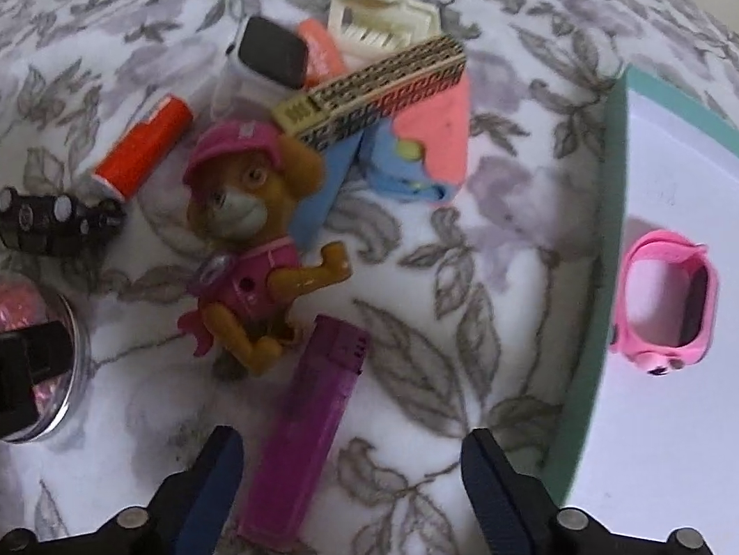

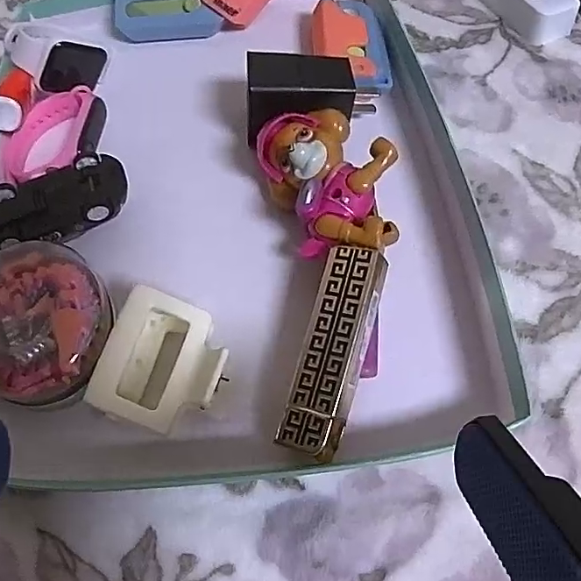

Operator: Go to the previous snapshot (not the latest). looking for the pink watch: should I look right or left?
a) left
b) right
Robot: b)
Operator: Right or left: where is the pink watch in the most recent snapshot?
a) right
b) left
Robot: b)
